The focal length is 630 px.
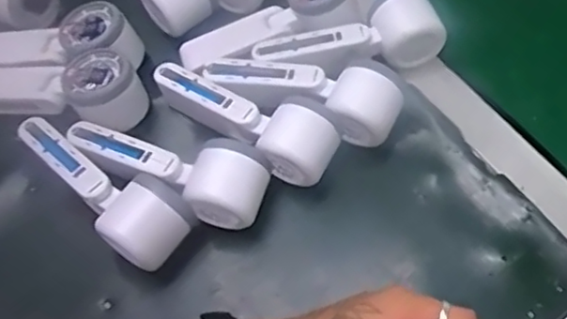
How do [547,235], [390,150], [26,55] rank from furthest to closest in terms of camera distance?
[26,55] > [390,150] > [547,235]

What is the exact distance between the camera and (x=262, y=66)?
537 mm

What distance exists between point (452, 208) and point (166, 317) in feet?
0.779

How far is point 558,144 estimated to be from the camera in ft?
1.839

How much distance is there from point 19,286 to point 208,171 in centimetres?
17.2

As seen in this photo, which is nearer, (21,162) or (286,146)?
(286,146)

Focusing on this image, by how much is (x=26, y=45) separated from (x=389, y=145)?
34.1cm

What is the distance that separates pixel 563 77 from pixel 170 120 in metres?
0.364

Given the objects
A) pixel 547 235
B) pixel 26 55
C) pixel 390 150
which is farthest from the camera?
pixel 26 55

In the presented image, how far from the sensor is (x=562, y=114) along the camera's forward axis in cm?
55.4

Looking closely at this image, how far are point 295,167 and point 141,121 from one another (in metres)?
0.148

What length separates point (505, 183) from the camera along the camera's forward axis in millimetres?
492

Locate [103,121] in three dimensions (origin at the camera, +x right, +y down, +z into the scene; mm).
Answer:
(-149, -32, 544)

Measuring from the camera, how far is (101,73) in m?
0.536

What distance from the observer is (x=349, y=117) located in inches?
20.28

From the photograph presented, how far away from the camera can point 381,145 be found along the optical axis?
20.68 inches

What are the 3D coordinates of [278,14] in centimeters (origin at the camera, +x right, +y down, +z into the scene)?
(-0.4, -13.0, 56.3)

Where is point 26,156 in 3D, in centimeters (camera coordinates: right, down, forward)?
(-21.7, -0.3, 56.0)

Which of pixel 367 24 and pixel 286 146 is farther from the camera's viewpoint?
pixel 367 24

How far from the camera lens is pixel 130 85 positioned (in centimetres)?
52.9

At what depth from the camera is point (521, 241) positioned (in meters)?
0.470

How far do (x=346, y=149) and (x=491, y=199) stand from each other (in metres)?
0.125

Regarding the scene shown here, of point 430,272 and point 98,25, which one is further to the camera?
point 98,25
